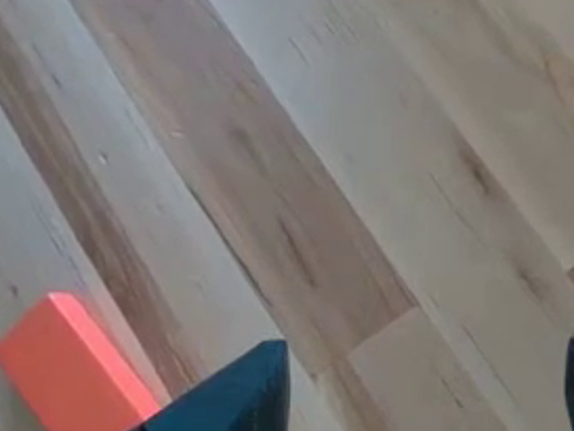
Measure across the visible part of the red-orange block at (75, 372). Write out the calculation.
Physical span: about 3.2 cm
Edges: (32, 406), (112, 345)
Apparent span = sqrt((112 - 32)^2 + (406 - 345)^2) = 101 px
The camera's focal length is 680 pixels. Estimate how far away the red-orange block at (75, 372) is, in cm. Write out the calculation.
Distance from the camera = focal length * physical span / apparent span = 680 * 3.2 / 101 = 21.5 cm
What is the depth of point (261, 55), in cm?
24.6
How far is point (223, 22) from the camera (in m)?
0.25
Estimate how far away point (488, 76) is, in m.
0.23
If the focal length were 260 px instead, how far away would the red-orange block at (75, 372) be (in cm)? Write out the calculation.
Distance from the camera = focal length * physical span / apparent span = 260 * 3.2 / 101 = 8.2 cm
